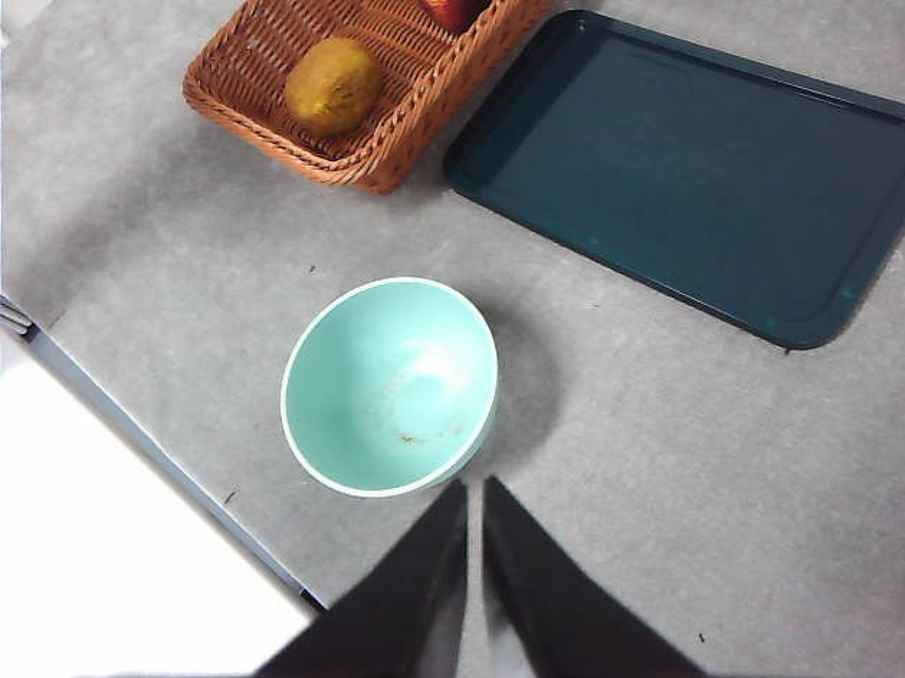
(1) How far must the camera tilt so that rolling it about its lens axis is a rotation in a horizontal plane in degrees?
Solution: 29
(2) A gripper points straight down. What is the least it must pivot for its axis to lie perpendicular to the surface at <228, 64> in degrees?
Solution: 73
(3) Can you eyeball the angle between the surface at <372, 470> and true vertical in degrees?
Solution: 31
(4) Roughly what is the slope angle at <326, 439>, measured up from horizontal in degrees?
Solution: 68
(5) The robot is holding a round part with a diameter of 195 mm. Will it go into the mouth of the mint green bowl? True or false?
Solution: False.
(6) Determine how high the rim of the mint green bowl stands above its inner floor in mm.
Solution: 54
